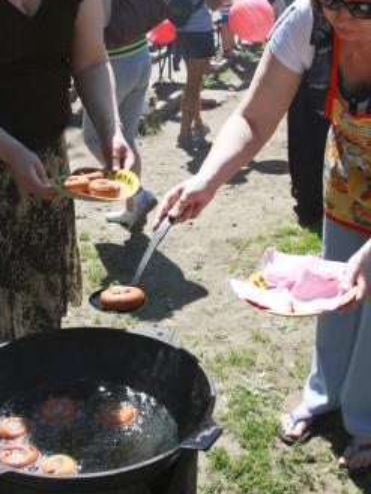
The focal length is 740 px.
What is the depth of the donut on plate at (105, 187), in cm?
254.5
